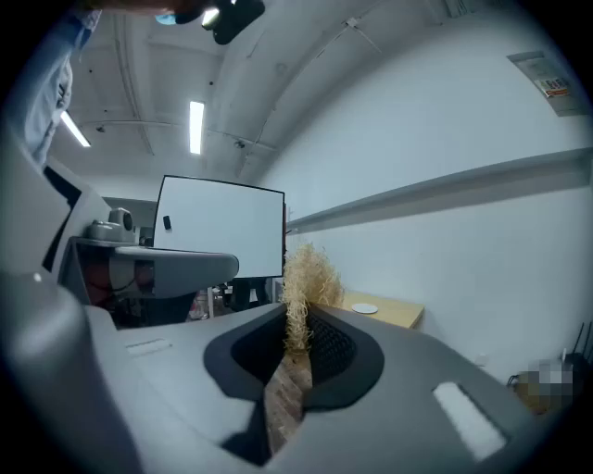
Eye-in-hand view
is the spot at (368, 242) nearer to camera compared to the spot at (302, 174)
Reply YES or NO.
YES
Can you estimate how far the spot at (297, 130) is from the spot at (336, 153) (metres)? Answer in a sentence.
The direct distance between the spot at (336, 153) and the spot at (297, 130) works out to 1.06 meters.
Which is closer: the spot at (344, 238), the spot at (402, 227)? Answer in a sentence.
Between the spot at (402, 227) and the spot at (344, 238), the nearer to the camera turns out to be the spot at (402, 227).
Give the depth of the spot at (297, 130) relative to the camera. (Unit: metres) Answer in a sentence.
The distance from the camera to the spot at (297, 130) is 1.80 meters.
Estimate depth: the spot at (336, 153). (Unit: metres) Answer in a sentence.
The distance from the camera to the spot at (336, 153) is 1.19 meters.
